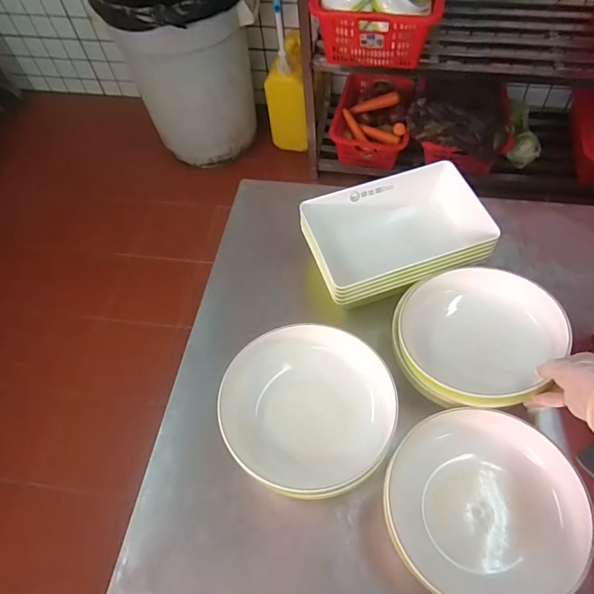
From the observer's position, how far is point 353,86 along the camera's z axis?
2094 mm

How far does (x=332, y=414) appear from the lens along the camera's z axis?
25.48 inches

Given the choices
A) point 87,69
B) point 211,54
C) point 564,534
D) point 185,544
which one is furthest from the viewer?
point 87,69

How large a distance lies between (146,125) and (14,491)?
5.421 feet

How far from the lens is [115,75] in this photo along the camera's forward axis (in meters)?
2.48

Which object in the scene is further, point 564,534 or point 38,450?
point 38,450

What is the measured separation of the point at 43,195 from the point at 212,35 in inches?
42.45

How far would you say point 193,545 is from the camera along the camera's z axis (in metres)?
0.64

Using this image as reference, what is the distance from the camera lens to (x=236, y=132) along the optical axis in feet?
6.88

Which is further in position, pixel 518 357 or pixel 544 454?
pixel 518 357

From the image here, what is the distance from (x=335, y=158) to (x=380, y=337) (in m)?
1.40

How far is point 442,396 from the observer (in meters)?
0.66

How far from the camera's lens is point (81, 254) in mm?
2104

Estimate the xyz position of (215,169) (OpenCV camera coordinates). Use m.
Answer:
(-0.373, -0.589, 2.233)

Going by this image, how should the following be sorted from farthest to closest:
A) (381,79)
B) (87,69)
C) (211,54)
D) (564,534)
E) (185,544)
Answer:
1. (87,69)
2. (381,79)
3. (211,54)
4. (185,544)
5. (564,534)

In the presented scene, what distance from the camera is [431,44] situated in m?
1.69

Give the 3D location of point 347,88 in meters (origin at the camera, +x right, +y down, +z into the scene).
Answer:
(0.226, -0.898, 2.050)

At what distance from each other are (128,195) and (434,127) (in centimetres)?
138.3

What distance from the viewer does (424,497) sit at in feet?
1.93

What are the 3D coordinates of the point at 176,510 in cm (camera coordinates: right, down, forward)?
(-17.1, 30.9, 67.1)

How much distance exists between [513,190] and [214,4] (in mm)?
1317

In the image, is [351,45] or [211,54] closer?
[351,45]

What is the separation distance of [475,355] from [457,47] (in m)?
1.73
